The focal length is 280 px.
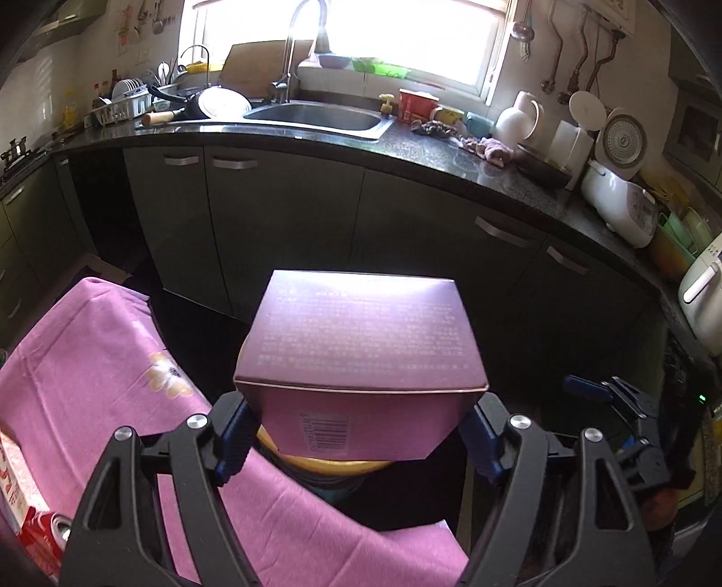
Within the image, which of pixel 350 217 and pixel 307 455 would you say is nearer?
pixel 307 455

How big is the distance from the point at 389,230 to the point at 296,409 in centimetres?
54.2

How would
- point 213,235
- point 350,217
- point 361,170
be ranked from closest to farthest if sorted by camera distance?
point 361,170 < point 350,217 < point 213,235

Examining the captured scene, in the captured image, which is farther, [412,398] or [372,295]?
[372,295]

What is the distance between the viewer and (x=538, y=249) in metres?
0.509

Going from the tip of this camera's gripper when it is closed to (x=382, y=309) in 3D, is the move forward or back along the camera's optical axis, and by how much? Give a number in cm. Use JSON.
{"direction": "back", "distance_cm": 3.5}

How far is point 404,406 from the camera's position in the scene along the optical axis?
0.078 m

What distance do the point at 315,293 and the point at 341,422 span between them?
0.046 m

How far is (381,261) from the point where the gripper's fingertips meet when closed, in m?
0.537

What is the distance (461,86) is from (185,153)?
97.1cm

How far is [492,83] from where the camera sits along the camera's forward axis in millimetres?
692

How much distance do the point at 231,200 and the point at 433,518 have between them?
111.9cm

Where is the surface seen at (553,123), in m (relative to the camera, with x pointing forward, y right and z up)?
(0.669, 0.708, 0.626)

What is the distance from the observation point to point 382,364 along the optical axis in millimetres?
79

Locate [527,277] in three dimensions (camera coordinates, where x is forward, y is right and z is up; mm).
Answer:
(566, 400, 46)

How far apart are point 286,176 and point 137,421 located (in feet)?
1.746

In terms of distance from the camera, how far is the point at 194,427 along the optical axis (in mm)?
66

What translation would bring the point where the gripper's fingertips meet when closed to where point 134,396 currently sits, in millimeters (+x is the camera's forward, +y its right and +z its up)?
(57, -211, -60)

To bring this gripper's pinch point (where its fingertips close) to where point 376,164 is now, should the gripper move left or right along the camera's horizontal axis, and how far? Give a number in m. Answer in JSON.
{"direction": "right", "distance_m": 0.036}

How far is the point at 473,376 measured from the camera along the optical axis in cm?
7.7

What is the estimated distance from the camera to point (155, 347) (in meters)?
0.232

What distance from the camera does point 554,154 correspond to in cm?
67.8

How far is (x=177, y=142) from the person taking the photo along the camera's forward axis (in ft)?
1.724

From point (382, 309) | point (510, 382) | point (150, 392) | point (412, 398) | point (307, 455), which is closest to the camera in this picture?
point (412, 398)

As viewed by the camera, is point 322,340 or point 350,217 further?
point 350,217

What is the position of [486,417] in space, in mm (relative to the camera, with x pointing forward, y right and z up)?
(76, 41, -39)

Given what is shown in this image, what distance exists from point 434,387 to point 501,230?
52.9 centimetres
